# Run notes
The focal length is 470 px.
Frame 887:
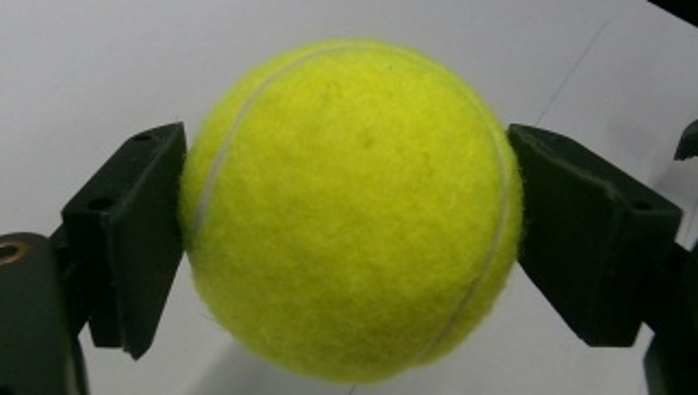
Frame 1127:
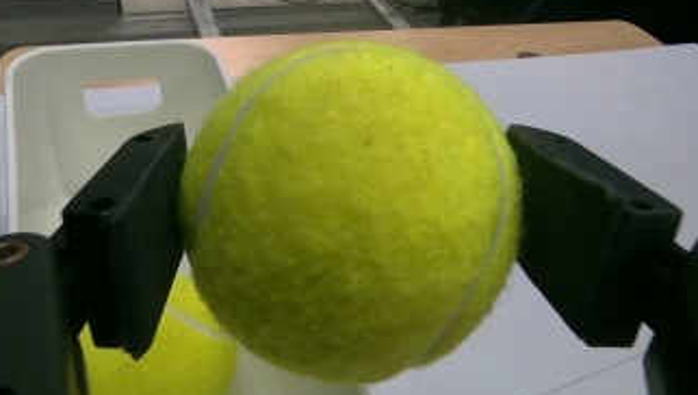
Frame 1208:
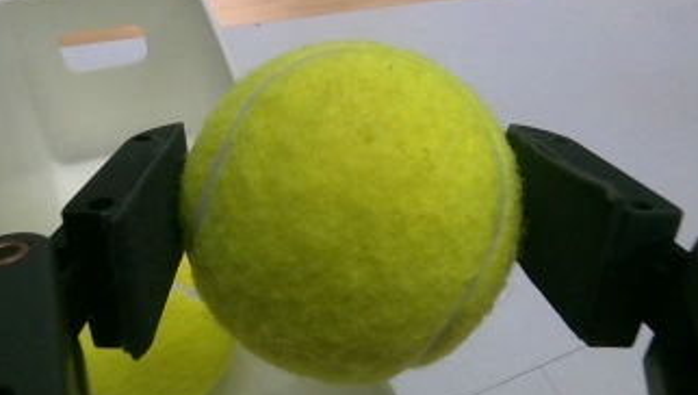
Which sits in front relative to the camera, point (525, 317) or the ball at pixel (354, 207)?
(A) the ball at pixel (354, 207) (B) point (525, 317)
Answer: A
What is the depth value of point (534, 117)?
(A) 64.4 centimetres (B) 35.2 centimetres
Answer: B
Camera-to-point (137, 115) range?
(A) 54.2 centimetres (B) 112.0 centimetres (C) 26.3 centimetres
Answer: C
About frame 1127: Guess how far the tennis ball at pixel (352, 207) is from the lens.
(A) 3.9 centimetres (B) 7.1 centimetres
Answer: B
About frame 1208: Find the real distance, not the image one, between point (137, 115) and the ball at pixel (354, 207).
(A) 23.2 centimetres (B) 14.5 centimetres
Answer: A
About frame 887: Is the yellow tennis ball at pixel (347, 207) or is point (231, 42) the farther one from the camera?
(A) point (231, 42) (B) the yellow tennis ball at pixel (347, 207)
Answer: A
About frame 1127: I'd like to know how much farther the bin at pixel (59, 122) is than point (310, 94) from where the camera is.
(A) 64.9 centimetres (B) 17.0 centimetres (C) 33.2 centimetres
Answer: B
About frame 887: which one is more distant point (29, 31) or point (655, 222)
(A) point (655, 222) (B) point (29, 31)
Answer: B
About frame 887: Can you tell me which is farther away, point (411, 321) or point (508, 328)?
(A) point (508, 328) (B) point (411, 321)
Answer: A
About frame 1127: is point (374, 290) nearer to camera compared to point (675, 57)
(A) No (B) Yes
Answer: B
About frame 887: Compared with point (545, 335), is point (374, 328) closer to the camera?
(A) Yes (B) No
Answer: A
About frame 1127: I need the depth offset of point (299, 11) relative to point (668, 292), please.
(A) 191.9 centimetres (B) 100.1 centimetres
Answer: A
